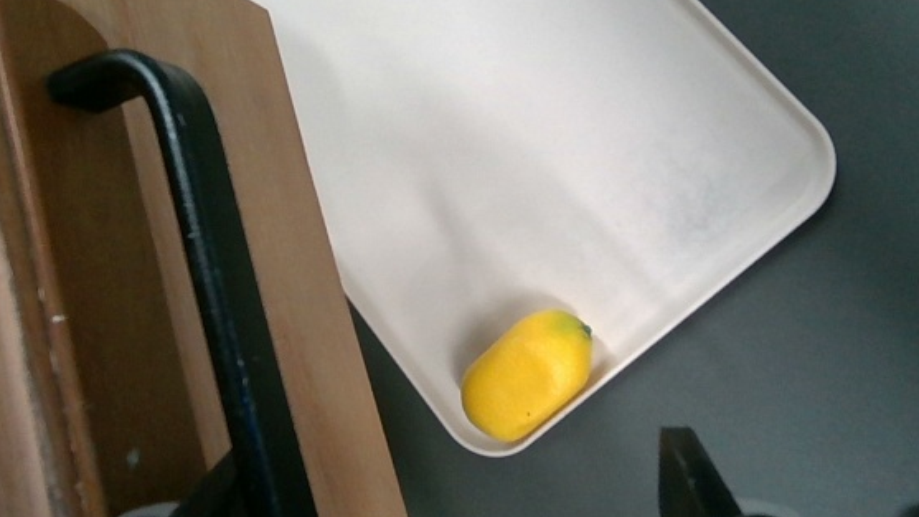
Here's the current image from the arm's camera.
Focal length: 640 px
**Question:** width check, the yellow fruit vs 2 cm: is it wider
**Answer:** yep

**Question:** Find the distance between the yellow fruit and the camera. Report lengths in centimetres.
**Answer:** 32.8

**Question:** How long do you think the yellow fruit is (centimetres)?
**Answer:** 7.9

